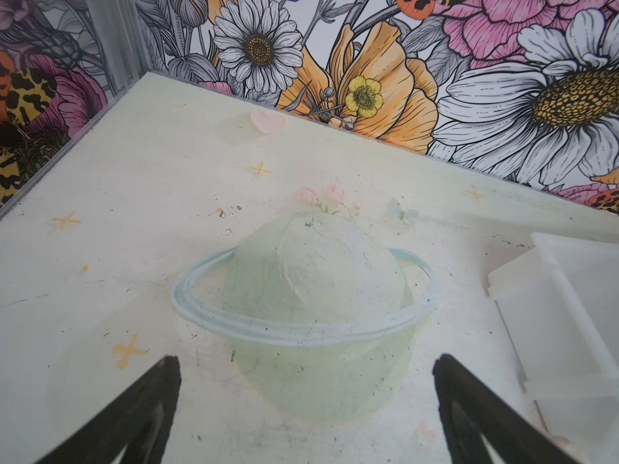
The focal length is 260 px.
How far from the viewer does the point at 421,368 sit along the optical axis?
0.24 m

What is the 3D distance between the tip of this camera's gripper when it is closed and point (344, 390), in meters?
0.15

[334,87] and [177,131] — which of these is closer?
[177,131]

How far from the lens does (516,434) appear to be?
63 millimetres

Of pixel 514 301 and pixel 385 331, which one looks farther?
pixel 514 301

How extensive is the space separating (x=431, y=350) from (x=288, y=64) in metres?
0.39

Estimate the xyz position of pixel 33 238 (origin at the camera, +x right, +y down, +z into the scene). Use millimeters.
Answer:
(-240, 5, 226)

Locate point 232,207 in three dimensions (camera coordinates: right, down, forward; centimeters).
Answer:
(-8.5, -2.6, 28.6)

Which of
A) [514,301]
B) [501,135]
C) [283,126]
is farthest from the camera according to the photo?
[501,135]

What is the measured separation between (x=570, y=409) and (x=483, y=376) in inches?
2.43

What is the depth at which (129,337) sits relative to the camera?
205mm

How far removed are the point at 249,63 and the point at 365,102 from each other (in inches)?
7.24

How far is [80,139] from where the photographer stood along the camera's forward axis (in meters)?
0.29

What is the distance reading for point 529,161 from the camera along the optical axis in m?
0.43

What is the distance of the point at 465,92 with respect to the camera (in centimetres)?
36.8

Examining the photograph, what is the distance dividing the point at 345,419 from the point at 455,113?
406mm

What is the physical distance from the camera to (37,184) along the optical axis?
251 millimetres

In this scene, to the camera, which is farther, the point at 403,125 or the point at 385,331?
the point at 403,125

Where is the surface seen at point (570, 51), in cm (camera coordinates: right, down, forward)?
(32.1, -20.8, 31.5)

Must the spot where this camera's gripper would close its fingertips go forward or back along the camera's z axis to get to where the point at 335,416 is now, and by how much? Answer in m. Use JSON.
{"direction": "forward", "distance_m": 0.112}

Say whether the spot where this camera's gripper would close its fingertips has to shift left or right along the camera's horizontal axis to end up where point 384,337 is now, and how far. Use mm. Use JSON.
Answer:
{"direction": "right", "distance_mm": 71}

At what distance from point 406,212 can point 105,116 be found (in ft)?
1.28

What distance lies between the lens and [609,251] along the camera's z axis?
273 mm

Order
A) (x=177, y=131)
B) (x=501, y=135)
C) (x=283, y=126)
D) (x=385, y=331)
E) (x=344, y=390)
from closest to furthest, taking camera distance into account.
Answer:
(x=344, y=390)
(x=385, y=331)
(x=177, y=131)
(x=283, y=126)
(x=501, y=135)

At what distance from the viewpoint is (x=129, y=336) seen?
0.20m

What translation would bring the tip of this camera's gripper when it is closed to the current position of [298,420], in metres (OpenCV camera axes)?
(-0.008, 0.086, 0.105)

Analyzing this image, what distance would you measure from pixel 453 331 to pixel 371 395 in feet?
0.36
